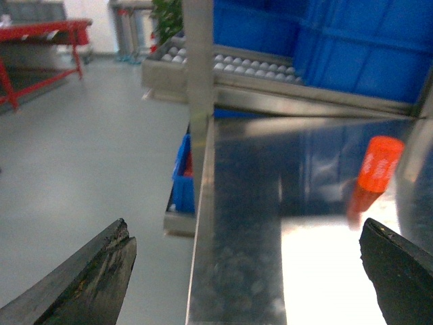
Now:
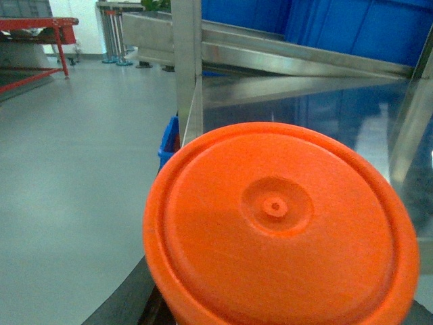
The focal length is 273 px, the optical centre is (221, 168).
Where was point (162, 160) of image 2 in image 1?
[175, 184]
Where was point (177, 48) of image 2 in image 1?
[191, 93]
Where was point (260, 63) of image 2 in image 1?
[268, 104]
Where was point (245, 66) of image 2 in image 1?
[254, 107]
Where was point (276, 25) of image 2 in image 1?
[285, 48]
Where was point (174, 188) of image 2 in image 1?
out of view
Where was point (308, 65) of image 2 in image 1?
[312, 105]
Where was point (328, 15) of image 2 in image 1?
[332, 58]
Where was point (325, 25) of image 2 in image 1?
[329, 66]
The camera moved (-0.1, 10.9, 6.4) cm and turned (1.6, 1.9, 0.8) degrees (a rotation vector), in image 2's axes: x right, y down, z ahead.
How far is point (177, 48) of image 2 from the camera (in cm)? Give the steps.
In image 1: (191, 93)
Lens distortion: small
With the camera's turn undone = (191, 93) rotated by (-1.6, -1.9, -0.8) degrees = (181, 101)
Shift in y = 101 - 48 = 53 px
Pixels from centre = 101 - 168 = -67 px
Depth = (focal length * move down - pixels from centre * move ahead) / shift = (273 * 10.9 - (-67) * 6.4) / 53 = (2975.7 - (-428.8)) / 53 = 3404.5 / 53 = 64.2 cm
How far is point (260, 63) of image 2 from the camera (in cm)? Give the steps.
In image 1: (268, 104)
Lens distortion: small
With the camera's turn undone = (268, 104) rotated by (-1.6, -1.9, -0.8) degrees = (258, 112)
Shift in y = 112 - 63 = 49 px
Pixels from centre = 112 - 168 = -56 px
Depth = (focal length * move down - pixels from centre * move ahead) / shift = (273 * 10.9 - (-56) * 6.4) / 49 = (2975.7 - (-358.4)) / 49 = 3334.1 / 49 = 68.0 cm
